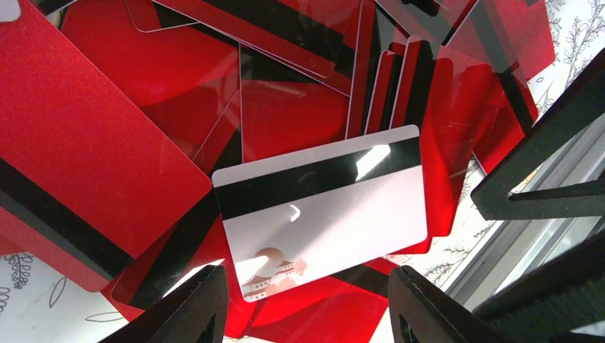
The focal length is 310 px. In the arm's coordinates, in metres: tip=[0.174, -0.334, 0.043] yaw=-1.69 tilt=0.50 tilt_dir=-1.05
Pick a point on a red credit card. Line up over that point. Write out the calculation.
Red credit card: at (89, 158)
Where the gripper would land: (281, 249)
Gap right in the picture ≈ -0.061 m
Gap up in the picture ≈ 0.038 m
Picture right, in the arm's axes = (cos(yaw), sin(yaw)) = (cos(-1.69), sin(-1.69)) = (-0.119, -0.993)
Picture up, in the arm's axes = (-sin(yaw), cos(yaw)) = (0.993, -0.119)
Move = gap right · picture right + gap up · picture up = -0.061 · (-0.119, -0.993) + 0.038 · (0.993, -0.119) = (0.045, 0.056) m
Goal = tip + move = (0.174, -0.334) + (0.045, 0.056) = (0.219, -0.278) m
Distance to move = √(0.045² + 0.056²) = 0.072 m
Lined up to begin with (within 0.02 m)? 0.072 ≥ 0.02, so no
